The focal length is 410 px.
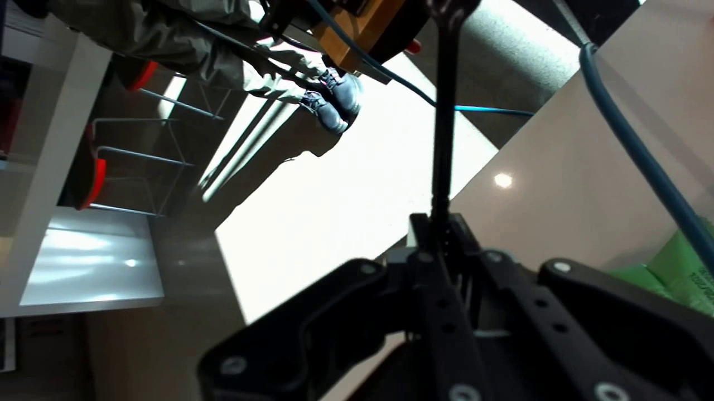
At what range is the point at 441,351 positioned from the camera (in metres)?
0.079

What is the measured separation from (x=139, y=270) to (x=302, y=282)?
6.017 ft

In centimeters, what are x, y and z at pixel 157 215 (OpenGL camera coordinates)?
(-160.5, -10.9, -323.5)

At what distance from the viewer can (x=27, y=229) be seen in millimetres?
2137

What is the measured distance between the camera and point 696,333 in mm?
93

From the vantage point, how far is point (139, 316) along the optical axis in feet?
10.889

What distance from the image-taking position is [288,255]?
2.002 meters

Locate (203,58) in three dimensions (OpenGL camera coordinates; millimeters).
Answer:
(-542, 500, -1420)

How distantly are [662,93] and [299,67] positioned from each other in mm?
1702

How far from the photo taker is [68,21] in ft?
3.901

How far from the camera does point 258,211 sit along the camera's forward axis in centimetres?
224.1

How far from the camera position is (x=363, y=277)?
0.116 meters

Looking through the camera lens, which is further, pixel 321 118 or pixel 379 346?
pixel 321 118

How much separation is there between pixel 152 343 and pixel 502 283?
11.604ft

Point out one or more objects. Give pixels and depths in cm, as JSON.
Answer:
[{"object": "black ladle", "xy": [444, 122], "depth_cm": 14.3}]

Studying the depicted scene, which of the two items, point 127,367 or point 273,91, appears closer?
point 273,91

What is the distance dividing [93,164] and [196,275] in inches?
37.26

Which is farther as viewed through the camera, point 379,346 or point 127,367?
point 127,367
